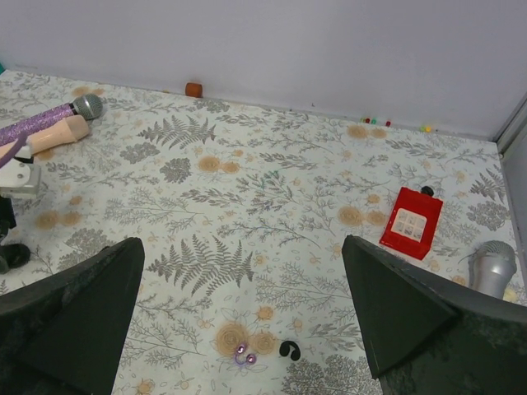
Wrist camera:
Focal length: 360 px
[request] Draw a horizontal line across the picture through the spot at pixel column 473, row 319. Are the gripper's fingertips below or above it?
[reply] above
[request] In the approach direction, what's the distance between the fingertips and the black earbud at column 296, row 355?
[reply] ~0.053 m
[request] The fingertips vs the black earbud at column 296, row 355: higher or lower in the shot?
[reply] higher
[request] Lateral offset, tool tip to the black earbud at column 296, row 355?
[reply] 0.064 m right
